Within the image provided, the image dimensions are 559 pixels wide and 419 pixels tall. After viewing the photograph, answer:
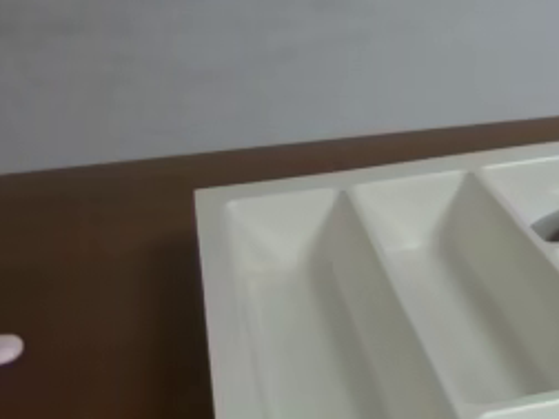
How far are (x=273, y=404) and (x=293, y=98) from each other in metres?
0.323

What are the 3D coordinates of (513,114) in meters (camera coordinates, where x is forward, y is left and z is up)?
(0.633, -0.210, 0.085)

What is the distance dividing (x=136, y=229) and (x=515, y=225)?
0.264m

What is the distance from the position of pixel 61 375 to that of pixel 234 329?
11.6cm

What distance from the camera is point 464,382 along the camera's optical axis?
0.347 m

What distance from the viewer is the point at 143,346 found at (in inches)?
15.71

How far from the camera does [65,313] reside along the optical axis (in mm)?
434

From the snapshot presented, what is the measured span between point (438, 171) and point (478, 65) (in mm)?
208

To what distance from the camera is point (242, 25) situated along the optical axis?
22.83 inches

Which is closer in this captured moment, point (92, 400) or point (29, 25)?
point (92, 400)

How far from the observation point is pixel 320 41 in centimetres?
59.1

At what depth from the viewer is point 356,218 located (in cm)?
42.1

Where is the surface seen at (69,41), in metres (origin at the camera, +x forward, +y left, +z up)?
(0.574, 0.160, 0.129)

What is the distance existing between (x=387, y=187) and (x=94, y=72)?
27.4 centimetres

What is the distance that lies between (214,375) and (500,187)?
0.241m

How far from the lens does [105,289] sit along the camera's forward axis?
45.2 cm

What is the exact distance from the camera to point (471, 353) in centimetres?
36.5

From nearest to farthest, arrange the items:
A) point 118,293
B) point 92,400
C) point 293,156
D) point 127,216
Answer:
point 92,400 → point 118,293 → point 127,216 → point 293,156

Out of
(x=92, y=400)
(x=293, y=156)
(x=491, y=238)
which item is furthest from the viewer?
(x=293, y=156)

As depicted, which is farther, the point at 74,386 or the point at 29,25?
the point at 29,25

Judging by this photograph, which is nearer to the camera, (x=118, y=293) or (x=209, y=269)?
(x=209, y=269)

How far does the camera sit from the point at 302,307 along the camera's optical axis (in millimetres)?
416

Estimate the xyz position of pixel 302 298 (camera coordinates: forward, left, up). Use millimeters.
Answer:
(425, -14, -53)
